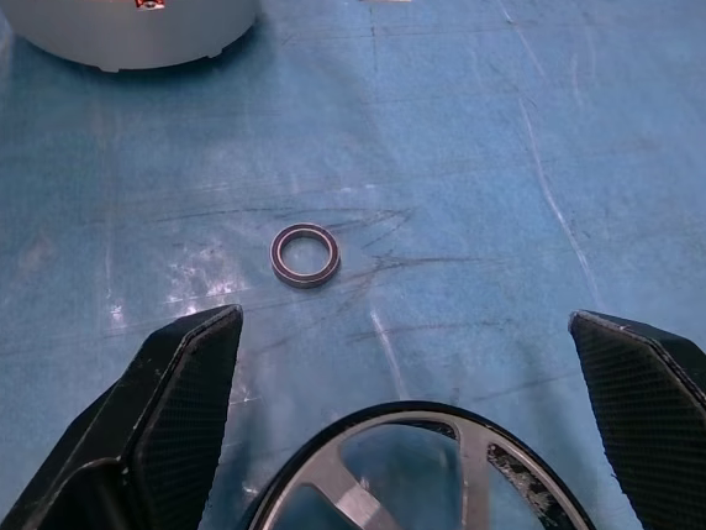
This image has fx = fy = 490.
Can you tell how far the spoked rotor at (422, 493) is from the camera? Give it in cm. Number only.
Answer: 11.8
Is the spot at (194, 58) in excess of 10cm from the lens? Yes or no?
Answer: yes
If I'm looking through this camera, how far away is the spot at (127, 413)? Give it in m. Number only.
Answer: 0.064
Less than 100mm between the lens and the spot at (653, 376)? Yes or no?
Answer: yes
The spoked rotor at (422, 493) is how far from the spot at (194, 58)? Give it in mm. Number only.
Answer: 157
